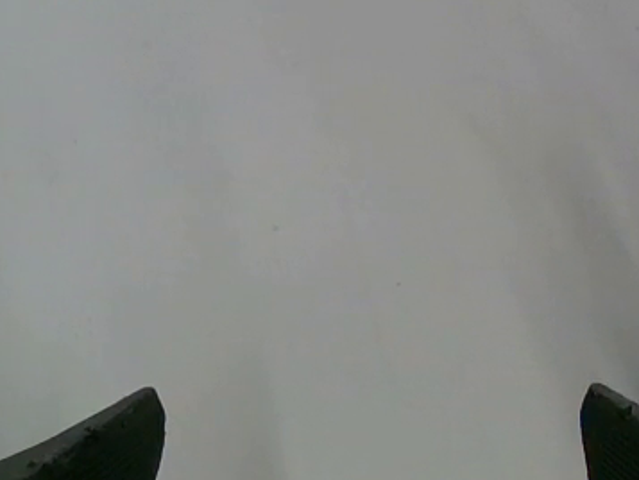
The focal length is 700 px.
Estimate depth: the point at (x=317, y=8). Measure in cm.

43.9 cm

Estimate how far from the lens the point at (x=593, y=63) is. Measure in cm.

53.6 cm

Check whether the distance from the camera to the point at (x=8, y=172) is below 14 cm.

No

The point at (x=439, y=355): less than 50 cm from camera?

Yes

